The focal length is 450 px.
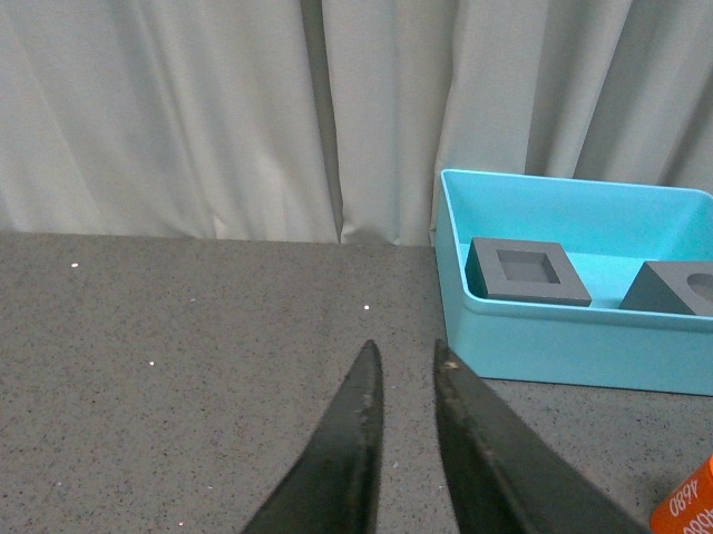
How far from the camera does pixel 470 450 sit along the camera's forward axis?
7.3cm

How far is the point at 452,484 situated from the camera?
84 mm

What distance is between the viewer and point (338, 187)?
0.547m

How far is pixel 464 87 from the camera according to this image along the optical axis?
45.9 centimetres

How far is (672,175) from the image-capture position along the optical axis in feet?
1.915

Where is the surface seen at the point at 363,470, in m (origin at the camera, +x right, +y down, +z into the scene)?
(0.001, 0.028, 0.064)

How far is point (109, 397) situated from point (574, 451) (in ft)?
1.278

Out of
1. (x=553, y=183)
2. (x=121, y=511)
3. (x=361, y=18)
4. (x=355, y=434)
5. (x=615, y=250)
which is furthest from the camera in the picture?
(x=615, y=250)

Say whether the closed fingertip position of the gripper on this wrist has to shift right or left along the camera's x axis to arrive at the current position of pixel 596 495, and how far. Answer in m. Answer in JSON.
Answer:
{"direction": "right", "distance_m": 0.022}

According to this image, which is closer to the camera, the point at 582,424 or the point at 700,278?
the point at 582,424

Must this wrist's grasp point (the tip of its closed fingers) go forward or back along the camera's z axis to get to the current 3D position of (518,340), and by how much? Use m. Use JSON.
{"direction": "forward", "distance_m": 0.269}

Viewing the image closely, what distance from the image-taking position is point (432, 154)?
0.528 metres

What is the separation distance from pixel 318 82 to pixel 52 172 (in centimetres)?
33.1

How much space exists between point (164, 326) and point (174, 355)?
44mm

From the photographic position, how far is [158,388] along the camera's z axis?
38.7 cm

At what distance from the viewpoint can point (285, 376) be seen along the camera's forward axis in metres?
0.405

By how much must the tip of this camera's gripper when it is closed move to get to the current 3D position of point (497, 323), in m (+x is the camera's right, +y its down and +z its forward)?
(0.104, 0.021, 0.256)

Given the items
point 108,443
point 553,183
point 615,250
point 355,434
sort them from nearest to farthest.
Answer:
point 355,434 < point 108,443 < point 553,183 < point 615,250

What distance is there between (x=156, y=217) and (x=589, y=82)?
0.519 meters

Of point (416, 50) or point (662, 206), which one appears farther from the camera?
point (662, 206)

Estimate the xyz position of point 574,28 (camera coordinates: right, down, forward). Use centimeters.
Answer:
(22.1, -24.9, 44.6)

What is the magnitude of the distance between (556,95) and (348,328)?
1.130ft

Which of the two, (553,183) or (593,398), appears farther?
(553,183)

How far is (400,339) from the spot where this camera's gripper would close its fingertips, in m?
0.352

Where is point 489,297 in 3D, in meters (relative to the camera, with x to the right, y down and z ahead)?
(0.114, 0.020, 0.380)

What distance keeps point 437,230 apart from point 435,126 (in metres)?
0.121

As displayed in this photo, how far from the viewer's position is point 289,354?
42.6 cm
